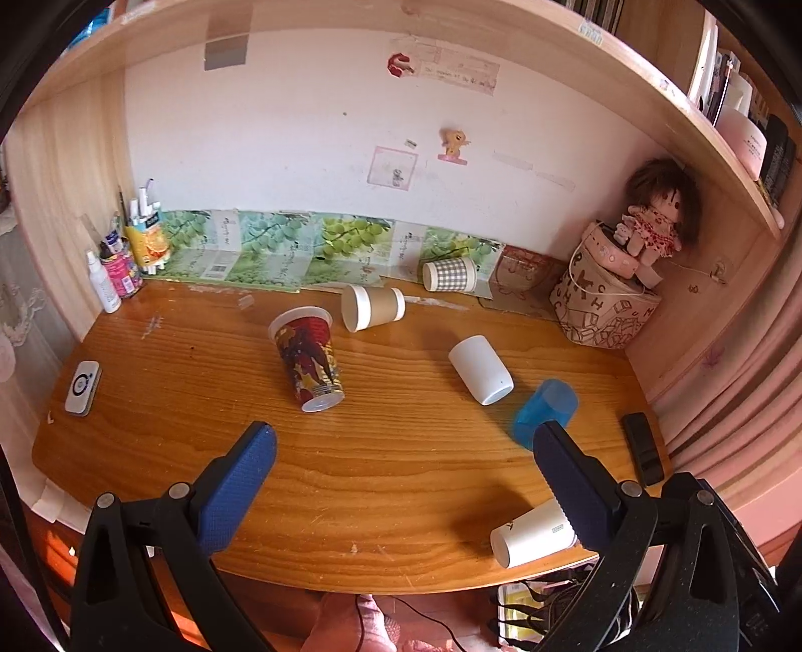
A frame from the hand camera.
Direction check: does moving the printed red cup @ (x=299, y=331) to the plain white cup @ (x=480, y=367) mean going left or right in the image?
right

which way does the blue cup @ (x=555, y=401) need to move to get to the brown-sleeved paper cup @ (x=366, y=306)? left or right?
left

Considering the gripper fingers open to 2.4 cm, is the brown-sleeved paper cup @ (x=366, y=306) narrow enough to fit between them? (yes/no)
no

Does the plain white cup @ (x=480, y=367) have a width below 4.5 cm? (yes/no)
no

